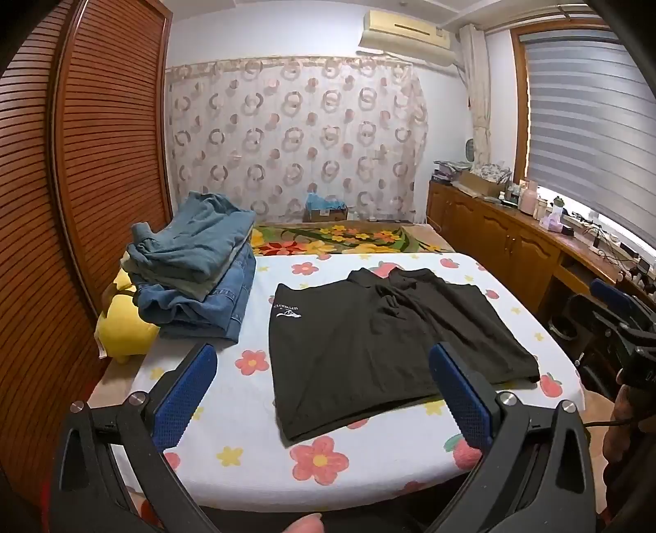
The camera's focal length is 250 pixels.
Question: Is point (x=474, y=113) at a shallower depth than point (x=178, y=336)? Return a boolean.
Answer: False

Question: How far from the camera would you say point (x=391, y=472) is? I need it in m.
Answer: 0.172 metres

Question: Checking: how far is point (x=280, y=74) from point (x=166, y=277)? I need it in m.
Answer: 1.951 metres

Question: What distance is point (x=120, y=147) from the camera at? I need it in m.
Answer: 0.604 metres

